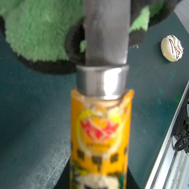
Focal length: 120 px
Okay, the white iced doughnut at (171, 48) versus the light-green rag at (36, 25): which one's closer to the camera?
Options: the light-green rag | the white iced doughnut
the light-green rag

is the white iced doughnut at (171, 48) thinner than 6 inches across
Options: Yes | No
Yes

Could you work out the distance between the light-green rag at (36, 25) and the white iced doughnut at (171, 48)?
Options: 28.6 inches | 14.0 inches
14.0 inches

